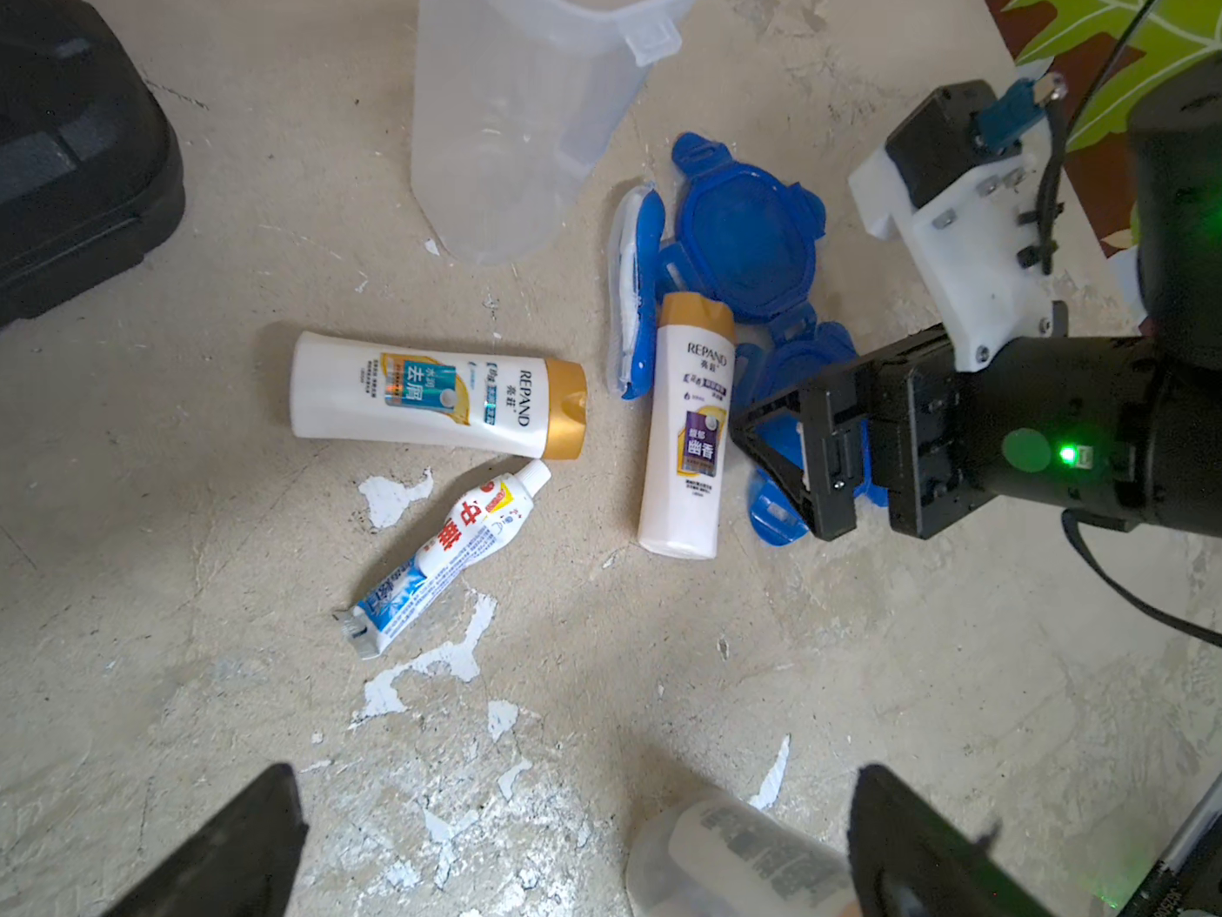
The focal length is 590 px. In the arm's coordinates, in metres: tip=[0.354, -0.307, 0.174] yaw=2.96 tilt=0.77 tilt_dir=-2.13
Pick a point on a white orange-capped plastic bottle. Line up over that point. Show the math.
White orange-capped plastic bottle: pixel (435, 395)
Spot straight below the gripper: (449, 692)
Offset right in the picture ≈ -0.015 m
Offset up in the picture ≈ 0.107 m
Picture right, in the arm's axes = (cos(yaw), sin(yaw)) = (cos(2.96), sin(2.96)) = (-0.984, 0.181)
Picture up, in the arm's axes = (-sin(yaw), cos(yaw)) = (-0.181, -0.984)
Move = offset right * picture right + offset up * picture up = -0.015 * (-0.984, 0.181) + 0.107 * (-0.181, -0.984) = (-0.005, -0.108) m
New position = tip + move = (0.354, -0.307) + (-0.005, -0.108) = (0.349, -0.415) m
Distance to move = sqrt((-0.005)^2 + (-0.108)^2) = 0.108 m
Lined up to begin with (within 0.02 m)? 0.108 >= 0.02, so no
